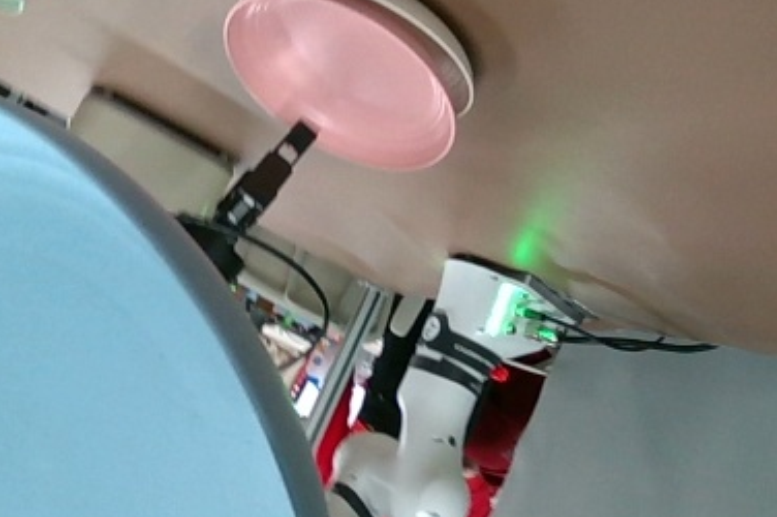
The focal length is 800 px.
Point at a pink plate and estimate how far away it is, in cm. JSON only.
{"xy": [325, 56], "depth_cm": 66.0}
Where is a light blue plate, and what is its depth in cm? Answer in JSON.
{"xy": [25, 460], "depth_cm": 19.1}
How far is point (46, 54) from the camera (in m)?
1.132
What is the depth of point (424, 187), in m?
0.911
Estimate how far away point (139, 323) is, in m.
0.165
